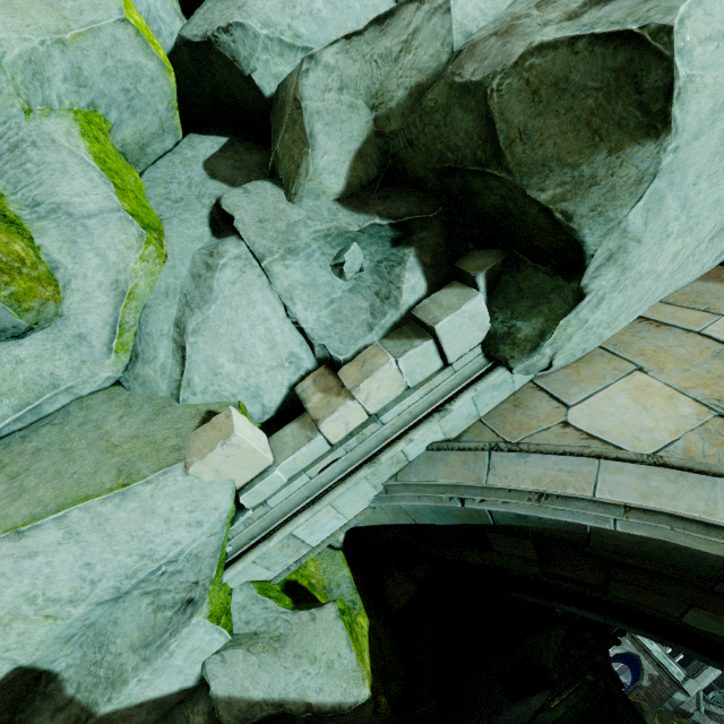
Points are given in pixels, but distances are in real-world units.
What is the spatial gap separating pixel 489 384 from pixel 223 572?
2.74 metres

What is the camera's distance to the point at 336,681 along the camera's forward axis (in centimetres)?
272

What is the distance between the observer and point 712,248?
9.50 ft

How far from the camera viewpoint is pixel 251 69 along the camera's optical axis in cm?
372

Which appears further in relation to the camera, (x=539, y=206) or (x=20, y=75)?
(x=20, y=75)

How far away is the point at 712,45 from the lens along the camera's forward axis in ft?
5.96

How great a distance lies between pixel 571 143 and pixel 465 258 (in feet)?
3.45

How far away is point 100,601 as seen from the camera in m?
2.73

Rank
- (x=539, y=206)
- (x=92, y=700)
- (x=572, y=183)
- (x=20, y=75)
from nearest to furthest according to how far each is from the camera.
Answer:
(x=572, y=183) → (x=539, y=206) → (x=92, y=700) → (x=20, y=75)

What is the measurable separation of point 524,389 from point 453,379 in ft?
2.62

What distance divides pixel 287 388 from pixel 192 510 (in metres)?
1.27

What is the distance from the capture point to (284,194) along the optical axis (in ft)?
11.3

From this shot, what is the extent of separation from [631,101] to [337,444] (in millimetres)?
2968

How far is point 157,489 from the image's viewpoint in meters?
2.63

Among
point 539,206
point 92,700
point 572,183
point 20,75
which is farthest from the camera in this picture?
point 20,75

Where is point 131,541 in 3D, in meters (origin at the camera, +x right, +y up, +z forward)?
(-1.68, -1.31, 2.65)

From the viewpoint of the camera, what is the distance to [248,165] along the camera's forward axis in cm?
405

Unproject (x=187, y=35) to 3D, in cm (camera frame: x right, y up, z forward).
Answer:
(-187, 349, 387)

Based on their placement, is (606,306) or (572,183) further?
(606,306)

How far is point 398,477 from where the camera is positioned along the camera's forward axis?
129 inches

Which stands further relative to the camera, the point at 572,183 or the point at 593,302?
the point at 593,302

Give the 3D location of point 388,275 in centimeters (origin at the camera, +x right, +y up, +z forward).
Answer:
(24, 78, 326)

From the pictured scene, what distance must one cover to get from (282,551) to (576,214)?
345 centimetres
